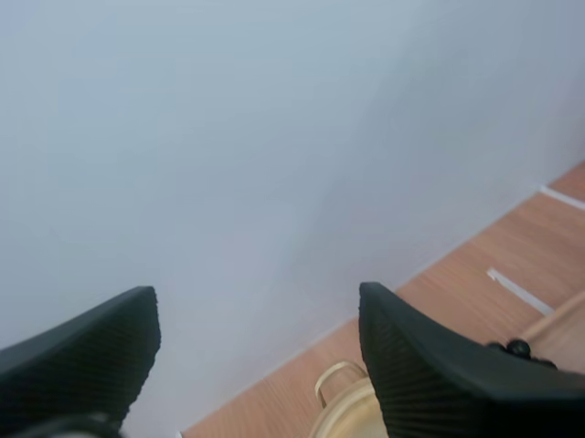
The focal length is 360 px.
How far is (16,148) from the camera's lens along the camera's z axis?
0.801 ft

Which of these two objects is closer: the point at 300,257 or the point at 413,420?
the point at 413,420

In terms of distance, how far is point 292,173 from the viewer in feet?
1.13

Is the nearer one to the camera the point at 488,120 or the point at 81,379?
the point at 81,379

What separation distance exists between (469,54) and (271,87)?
22.0 cm

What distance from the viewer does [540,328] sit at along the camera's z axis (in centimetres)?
36.5

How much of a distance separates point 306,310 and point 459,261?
22.5 centimetres

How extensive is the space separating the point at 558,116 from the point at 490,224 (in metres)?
0.17

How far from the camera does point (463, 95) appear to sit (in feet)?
1.28

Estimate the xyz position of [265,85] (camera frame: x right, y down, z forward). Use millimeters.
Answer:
(-28, -111, 295)

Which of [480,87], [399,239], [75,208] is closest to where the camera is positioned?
[75,208]

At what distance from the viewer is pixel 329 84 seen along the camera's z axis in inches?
12.53

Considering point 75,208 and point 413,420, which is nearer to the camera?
point 413,420

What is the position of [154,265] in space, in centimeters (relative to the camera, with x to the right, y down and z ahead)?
(-13.3, 4.3, 32.6)

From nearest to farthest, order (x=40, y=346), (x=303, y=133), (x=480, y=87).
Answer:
(x=40, y=346) → (x=303, y=133) → (x=480, y=87)

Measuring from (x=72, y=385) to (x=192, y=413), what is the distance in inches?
16.96

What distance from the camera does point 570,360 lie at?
0.35 metres

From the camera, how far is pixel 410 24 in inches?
12.75

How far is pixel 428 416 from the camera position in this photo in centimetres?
7.0

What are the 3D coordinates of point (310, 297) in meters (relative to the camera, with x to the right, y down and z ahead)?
(0.014, 0.097, 0.435)

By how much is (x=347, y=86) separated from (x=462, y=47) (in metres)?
0.14

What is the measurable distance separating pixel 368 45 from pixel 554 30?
0.25 metres

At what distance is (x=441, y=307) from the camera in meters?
0.45
